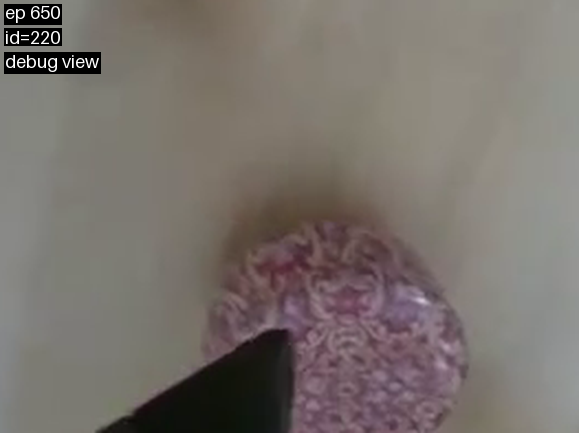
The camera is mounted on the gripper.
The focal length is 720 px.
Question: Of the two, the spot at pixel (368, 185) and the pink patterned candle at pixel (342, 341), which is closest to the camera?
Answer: The pink patterned candle at pixel (342, 341)

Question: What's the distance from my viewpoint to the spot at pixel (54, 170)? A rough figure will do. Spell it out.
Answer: Seventeen centimetres

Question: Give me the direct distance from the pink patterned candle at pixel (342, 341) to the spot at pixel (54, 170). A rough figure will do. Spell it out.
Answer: Eight centimetres

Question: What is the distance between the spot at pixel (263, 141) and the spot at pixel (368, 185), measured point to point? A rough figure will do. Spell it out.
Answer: Three centimetres

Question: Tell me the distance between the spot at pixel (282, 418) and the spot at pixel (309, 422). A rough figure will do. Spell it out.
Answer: Seven centimetres

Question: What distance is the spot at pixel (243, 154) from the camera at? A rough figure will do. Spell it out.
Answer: Seventeen centimetres

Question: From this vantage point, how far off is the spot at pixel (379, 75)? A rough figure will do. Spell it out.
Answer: Seventeen centimetres

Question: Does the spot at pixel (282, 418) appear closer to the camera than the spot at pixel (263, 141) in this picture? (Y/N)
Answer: Y

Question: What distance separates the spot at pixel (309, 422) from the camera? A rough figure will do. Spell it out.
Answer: Seventeen centimetres

